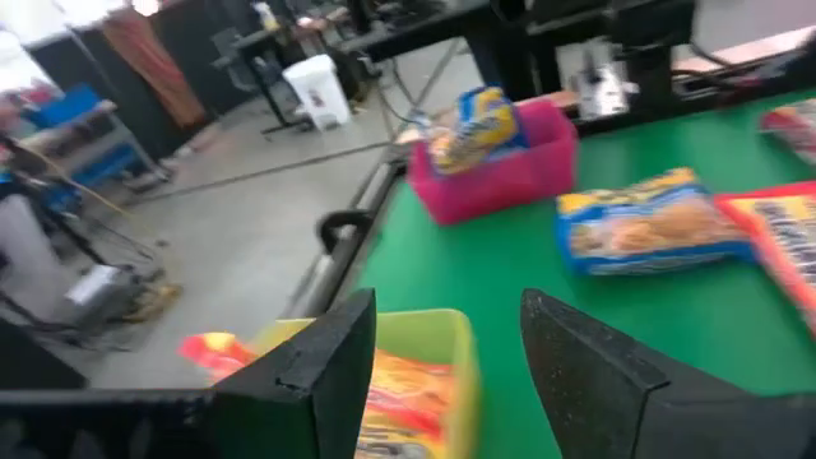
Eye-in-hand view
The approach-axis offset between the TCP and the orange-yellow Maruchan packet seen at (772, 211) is 7.5 in.
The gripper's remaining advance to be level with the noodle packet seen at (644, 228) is 8.4 in.
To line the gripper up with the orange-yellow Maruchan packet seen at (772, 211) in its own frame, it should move 10.0 in to the right and 1.2 in down.
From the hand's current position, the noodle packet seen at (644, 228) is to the right.
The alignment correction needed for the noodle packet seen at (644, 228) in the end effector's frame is 6.9 in to the right and 2.1 in down.
